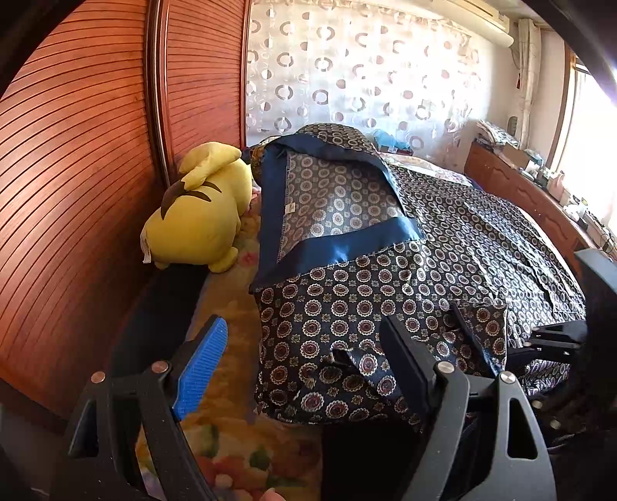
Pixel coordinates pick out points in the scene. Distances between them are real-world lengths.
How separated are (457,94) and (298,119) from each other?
1480mm

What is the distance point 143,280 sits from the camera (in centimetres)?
53.6

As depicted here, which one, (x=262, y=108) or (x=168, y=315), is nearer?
(x=168, y=315)

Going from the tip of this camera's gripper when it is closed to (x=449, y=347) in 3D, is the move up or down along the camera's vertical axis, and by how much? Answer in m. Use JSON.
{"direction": "down", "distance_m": 0.044}

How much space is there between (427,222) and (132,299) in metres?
0.667

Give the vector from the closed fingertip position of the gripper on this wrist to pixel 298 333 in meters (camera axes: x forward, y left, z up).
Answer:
(0.050, 0.003, -0.023)

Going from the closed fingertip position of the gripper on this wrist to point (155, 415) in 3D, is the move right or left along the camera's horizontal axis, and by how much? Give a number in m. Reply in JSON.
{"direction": "left", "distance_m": 0.041}

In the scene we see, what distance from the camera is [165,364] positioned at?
0.069 metres

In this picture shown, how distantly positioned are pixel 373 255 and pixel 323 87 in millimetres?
1960

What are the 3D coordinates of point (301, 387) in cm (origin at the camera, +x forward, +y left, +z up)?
(15.3, 0.1, -9.2)

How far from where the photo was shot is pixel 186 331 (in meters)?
0.404

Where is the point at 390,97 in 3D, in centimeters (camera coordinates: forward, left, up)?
(158.4, -73.9, 137.1)

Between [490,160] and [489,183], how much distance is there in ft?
0.713

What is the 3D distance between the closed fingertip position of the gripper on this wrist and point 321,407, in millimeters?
71

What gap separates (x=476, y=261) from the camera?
0.264 meters

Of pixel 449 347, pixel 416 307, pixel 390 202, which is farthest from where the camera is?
pixel 390 202

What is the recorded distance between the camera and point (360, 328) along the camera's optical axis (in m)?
0.185

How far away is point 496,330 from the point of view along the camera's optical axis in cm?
16.8

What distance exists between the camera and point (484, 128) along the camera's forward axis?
1.427m

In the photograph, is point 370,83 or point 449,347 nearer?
point 449,347

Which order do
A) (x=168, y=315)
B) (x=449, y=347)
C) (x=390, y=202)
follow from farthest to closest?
(x=168, y=315) → (x=390, y=202) → (x=449, y=347)

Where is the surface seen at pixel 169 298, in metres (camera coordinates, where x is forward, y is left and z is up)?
(0.449, 0.284, -0.084)

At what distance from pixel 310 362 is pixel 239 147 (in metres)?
1.215

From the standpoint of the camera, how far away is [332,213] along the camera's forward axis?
0.261 metres

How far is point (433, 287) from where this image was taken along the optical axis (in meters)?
0.224

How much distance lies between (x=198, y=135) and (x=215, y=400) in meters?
0.777
